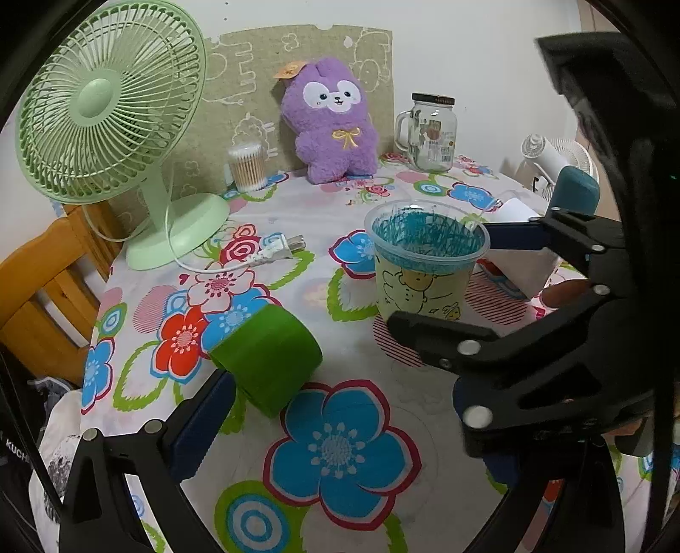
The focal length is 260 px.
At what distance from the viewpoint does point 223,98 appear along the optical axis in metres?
0.292

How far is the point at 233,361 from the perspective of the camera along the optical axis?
0.394 feet

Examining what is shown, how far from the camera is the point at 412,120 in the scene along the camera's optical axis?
0.353 metres

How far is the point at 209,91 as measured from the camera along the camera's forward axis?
10.74 inches

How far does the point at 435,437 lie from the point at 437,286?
0.087 metres

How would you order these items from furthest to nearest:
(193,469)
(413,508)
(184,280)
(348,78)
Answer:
(348,78) > (184,280) > (413,508) > (193,469)

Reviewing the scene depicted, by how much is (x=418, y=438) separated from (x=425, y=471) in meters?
0.021

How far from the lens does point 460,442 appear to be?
12.5 cm

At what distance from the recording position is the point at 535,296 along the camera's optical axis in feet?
0.637

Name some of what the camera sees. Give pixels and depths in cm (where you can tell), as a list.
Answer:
- glass jar mug (432,132)
- wooden chair (47,281)
- green desk fan (111,123)
- cotton-swab tub (247,166): 35.1 cm
- green cup (268,357): 12.6 cm
- purple plush (332,123): 31.8 cm

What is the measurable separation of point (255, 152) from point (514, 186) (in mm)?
459

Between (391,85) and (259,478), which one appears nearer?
(259,478)

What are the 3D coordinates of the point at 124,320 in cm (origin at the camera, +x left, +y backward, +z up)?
(22.7, -20.2, -2.5)

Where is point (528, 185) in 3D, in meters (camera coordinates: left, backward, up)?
(-0.567, -0.594, 0.339)

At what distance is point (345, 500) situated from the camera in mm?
108

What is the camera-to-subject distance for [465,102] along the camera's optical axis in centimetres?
46.1

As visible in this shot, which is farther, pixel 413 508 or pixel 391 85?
pixel 391 85

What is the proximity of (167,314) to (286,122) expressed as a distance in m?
0.329
